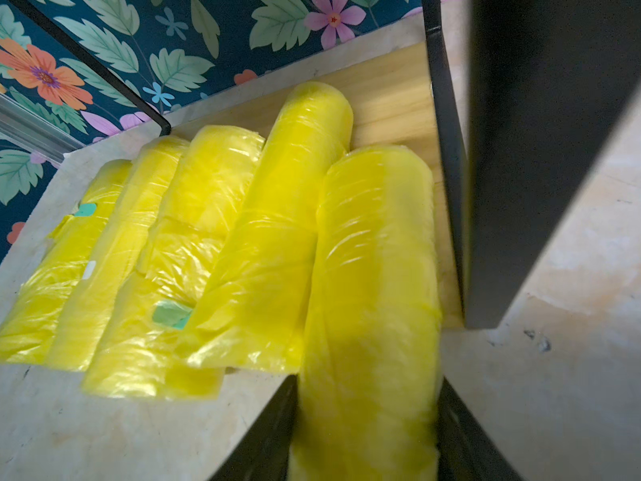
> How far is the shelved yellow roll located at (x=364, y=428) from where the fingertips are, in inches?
About 0.9 inches.
